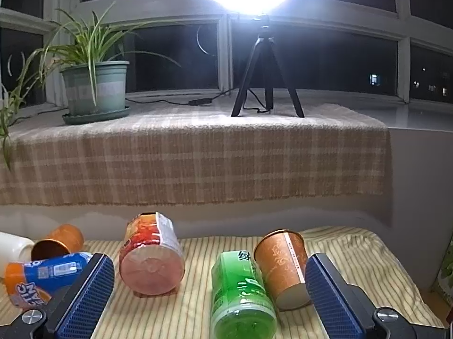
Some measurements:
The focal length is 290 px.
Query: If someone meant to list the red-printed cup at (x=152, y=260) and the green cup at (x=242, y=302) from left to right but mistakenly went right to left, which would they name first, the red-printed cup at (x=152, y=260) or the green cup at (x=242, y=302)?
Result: the green cup
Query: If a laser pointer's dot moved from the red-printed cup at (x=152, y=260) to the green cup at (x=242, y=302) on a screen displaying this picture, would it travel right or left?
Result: right
